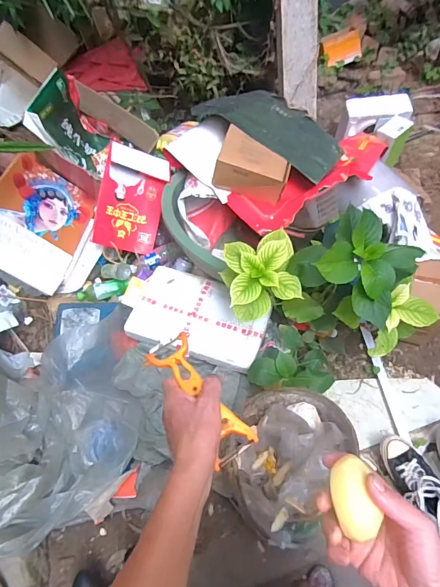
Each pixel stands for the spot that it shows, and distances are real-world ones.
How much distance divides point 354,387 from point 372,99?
1.15 metres

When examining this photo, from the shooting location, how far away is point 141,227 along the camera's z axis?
1453 mm

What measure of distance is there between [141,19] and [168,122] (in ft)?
1.48

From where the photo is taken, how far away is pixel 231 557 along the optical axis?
948 mm

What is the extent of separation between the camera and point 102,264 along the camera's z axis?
1485 millimetres

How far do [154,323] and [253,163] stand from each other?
0.61 metres

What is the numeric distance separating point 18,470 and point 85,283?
2.150 ft

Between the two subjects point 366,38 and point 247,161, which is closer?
point 247,161

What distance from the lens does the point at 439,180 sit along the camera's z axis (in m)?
1.68

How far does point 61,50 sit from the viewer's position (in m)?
1.58

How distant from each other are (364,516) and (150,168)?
51.41 inches

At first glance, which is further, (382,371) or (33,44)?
(33,44)

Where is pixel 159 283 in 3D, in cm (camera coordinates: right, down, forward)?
(-21.2, -3.6, 138.5)

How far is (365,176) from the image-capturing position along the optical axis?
1378 millimetres

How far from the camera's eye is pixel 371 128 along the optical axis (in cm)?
168.2

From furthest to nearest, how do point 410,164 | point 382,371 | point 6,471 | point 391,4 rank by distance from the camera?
point 391,4 → point 410,164 → point 382,371 → point 6,471

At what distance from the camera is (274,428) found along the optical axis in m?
0.84

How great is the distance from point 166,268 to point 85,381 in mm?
470

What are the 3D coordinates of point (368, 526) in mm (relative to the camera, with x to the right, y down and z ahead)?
(135, 212, 359)

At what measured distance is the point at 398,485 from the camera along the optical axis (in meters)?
1.01

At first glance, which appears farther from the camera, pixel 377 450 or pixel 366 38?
pixel 366 38

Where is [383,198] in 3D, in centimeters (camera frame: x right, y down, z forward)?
(56.2, -32.7, 135.8)

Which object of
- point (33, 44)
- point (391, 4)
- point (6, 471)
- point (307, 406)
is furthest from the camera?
point (391, 4)
